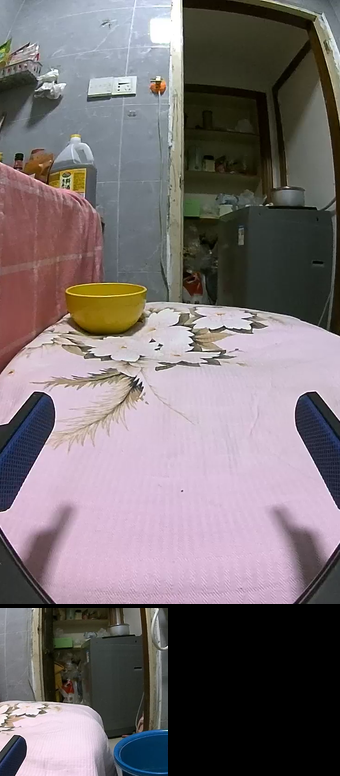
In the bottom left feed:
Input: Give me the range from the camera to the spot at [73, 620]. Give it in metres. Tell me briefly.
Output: The depth is 2.08 m.
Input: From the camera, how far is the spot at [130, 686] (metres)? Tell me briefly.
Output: The spot at [130, 686] sits about 1.34 m away.
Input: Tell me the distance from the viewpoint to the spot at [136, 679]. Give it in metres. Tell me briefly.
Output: 1.35 m.
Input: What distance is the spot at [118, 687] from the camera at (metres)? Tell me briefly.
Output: Its depth is about 1.34 m.
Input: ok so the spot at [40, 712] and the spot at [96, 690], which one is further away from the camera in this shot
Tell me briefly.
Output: The more distant is the spot at [96, 690].
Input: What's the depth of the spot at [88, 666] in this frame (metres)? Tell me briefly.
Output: Approximately 1.36 m.
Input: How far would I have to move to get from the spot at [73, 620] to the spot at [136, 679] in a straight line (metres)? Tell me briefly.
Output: Roughly 1.25 m.
